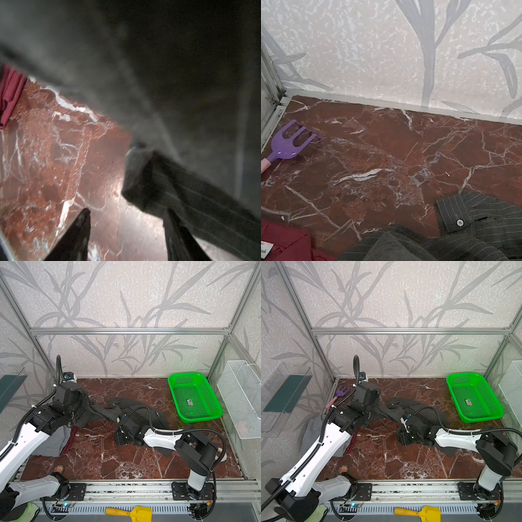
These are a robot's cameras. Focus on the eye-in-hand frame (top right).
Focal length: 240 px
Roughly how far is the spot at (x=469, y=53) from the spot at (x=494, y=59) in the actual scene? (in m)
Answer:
about 0.056 m
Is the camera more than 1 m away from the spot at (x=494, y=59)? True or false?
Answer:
false
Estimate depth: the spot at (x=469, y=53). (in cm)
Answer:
about 52.1 cm
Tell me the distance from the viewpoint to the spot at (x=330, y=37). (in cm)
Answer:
about 55.5 cm
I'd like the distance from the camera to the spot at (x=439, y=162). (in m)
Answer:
about 0.514 m
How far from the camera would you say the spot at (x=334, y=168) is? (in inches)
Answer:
about 20.0 in
